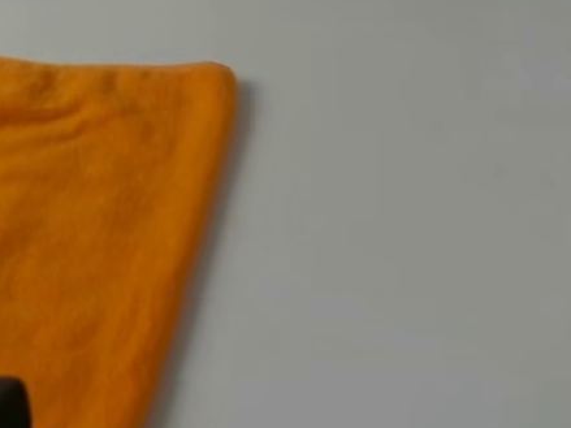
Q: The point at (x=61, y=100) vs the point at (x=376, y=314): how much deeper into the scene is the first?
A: 118 millimeters
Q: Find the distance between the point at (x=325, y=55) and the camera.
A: 578 millimeters
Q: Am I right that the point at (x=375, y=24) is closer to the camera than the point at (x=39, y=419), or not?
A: nope
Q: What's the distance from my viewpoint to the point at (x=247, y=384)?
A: 402 millimeters
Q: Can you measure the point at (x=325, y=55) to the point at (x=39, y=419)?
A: 321 millimeters
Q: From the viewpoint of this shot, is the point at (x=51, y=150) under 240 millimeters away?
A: nope
